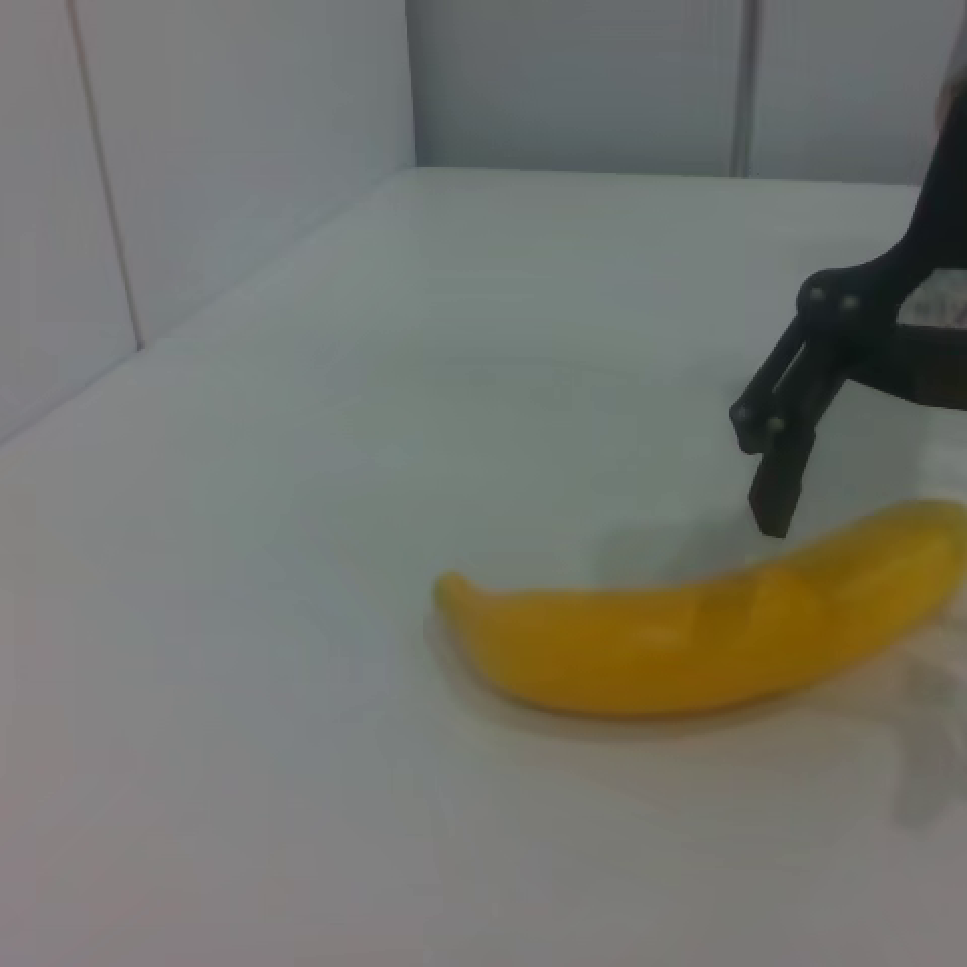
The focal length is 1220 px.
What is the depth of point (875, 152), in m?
0.794
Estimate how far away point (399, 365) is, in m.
0.608
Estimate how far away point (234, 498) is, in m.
0.505
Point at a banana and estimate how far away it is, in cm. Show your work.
Position in the image: (685, 645)
Edge pixels: (471, 659), (963, 582)
Size in the image = √((963 − 471)² + (659 − 582)²) = 498 px
Physical size ≈ 15.9 cm
Depth = focal length × physical size / size in the image = 1220 × 15.9 / 498 = 39.0 cm
